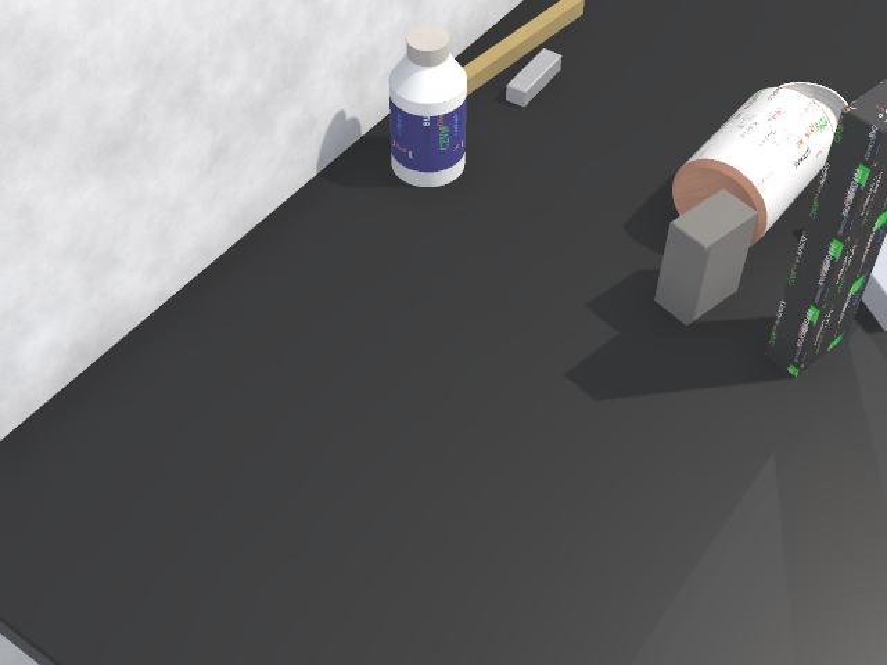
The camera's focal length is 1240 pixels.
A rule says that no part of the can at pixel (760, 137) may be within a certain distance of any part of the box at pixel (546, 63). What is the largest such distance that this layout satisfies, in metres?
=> 0.158
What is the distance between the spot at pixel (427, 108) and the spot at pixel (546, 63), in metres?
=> 0.173
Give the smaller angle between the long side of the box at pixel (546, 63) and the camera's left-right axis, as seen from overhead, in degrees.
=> 57
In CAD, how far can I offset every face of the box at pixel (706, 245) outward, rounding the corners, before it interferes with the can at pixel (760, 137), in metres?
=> 0.020
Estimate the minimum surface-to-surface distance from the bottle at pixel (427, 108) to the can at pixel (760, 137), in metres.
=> 0.157
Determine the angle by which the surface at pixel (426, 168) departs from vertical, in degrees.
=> 1
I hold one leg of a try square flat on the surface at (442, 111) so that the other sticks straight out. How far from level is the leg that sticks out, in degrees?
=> 0
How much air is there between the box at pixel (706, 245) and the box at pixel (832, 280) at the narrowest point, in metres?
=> 0.049
